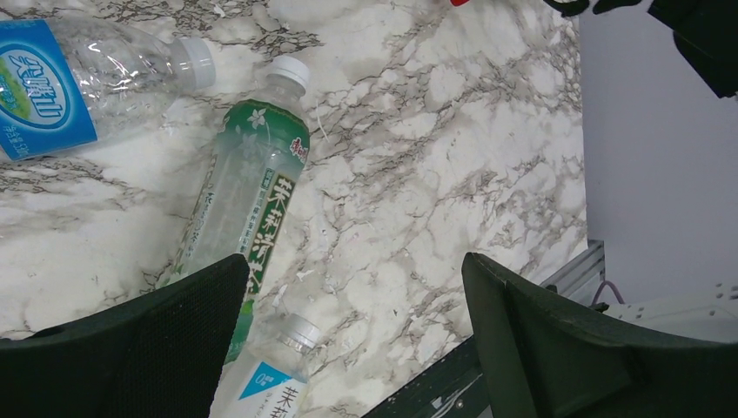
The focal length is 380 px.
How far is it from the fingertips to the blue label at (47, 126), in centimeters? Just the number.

16.9

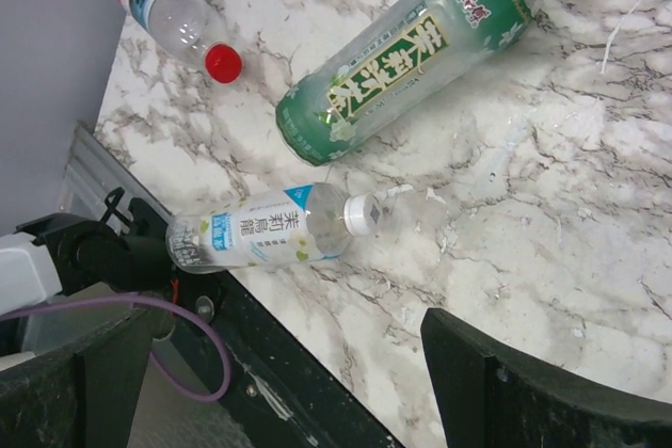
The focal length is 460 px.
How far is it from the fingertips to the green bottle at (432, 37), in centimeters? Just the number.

21.4

